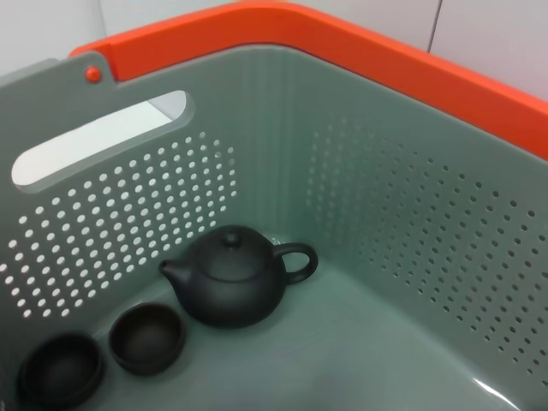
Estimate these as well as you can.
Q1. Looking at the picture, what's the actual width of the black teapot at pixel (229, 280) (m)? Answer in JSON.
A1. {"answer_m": 0.088}

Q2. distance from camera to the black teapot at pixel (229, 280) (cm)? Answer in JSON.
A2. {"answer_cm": 36.5}

